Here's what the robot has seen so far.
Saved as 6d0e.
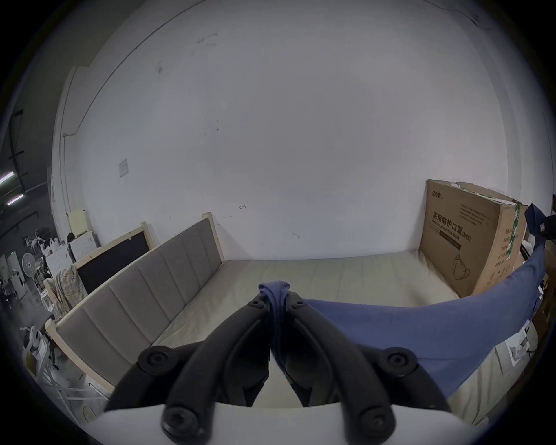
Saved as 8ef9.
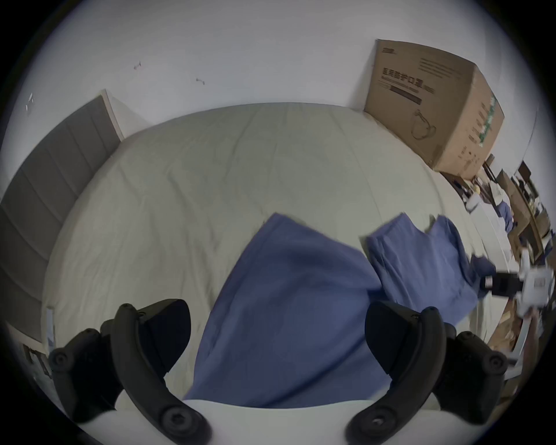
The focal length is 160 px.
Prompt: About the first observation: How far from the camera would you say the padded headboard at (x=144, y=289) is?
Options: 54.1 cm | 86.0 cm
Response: 54.1 cm

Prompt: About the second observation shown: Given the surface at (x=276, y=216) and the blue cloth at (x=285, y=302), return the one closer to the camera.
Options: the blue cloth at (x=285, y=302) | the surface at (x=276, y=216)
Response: the blue cloth at (x=285, y=302)

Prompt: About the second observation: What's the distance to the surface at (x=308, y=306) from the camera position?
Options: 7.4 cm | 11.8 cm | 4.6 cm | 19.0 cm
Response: 19.0 cm

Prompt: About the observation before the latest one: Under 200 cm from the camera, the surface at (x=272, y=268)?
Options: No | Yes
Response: Yes

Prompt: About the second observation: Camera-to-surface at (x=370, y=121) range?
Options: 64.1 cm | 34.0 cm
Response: 64.1 cm

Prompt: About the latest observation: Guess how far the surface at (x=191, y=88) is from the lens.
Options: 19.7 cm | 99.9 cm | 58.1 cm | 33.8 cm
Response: 58.1 cm

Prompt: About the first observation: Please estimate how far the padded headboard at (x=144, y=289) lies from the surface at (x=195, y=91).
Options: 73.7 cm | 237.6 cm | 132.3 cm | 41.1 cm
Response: 132.3 cm

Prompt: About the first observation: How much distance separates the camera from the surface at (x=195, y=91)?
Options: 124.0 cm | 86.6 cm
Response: 86.6 cm

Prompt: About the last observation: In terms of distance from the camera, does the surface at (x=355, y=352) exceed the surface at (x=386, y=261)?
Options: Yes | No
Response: No

